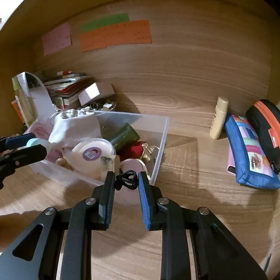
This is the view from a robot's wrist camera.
the desk at <192, 205> depth from viewpoint - 17.8 cm
point <69, 50> ↔ the desk at <192, 205> distance - 49.5 cm
depth to point <200, 102> - 30.4 cm
point <131, 186> observed depth - 11.3 cm
point <204, 90> depth value - 28.2 cm
front-most of point <227, 102>, point <69, 50> - Point <227, 102>
depth of point <34, 212> - 15.4 cm
camera-to-point <148, 204> distance - 7.4 cm
